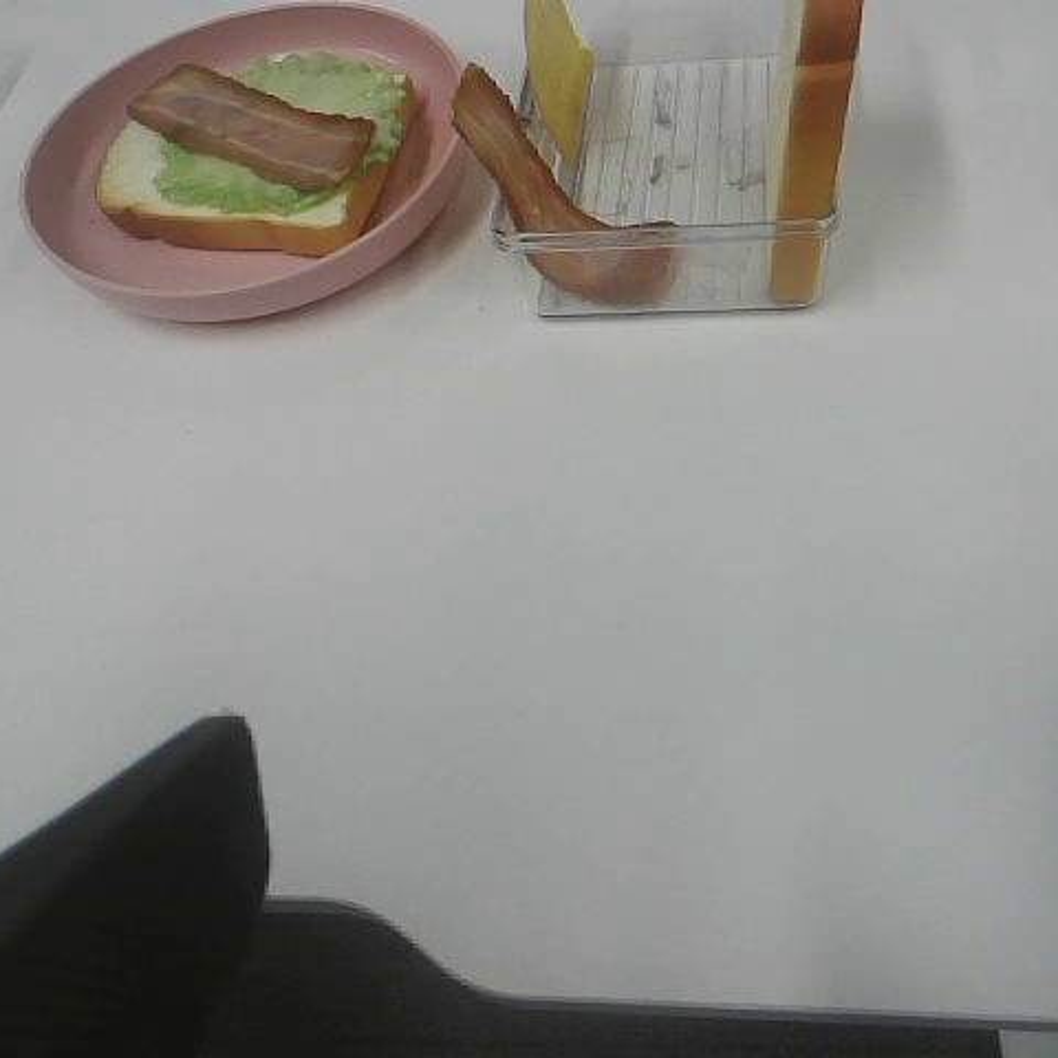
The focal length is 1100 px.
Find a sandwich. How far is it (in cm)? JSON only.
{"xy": [272, 155], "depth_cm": 49.1}
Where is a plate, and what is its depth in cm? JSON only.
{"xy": [150, 276], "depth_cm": 48.9}
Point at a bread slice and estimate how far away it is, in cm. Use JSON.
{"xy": [311, 232], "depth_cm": 47.0}
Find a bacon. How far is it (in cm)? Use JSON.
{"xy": [199, 109], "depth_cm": 51.3}
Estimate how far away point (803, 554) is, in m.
0.380
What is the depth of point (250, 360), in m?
0.463
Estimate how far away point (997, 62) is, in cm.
51.9
